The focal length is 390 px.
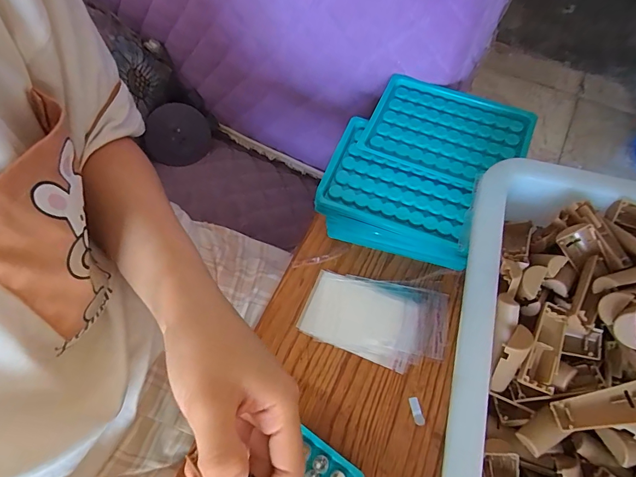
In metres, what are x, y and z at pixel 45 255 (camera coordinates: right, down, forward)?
(-0.141, 0.009, 0.201)

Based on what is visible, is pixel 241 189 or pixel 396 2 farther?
pixel 241 189

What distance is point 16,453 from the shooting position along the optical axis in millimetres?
206

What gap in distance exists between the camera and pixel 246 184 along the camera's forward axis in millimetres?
520

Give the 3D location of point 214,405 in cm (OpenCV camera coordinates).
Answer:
(-4.8, 7.8, 18.2)

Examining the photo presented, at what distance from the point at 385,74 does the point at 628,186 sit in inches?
8.44

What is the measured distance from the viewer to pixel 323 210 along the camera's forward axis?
32.7cm

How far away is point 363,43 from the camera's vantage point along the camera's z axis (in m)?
0.35

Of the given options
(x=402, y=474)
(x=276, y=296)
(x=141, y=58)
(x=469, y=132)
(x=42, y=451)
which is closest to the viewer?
(x=42, y=451)

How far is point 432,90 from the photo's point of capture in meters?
0.35

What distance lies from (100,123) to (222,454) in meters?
0.24

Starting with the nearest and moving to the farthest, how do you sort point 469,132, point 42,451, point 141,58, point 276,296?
point 42,451 → point 469,132 → point 276,296 → point 141,58

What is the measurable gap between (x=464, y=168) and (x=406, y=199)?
0.175 feet

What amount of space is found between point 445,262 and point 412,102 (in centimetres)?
14.8

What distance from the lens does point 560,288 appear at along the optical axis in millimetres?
235

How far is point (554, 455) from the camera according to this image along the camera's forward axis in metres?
0.24

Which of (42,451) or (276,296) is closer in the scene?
(42,451)

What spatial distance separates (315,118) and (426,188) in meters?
0.19

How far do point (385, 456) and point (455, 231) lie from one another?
18.4cm

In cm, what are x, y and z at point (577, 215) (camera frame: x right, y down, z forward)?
(16.7, -1.5, 25.1)

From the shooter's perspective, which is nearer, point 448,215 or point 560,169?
point 560,169

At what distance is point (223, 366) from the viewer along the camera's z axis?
192mm

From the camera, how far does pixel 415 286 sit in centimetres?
35.9
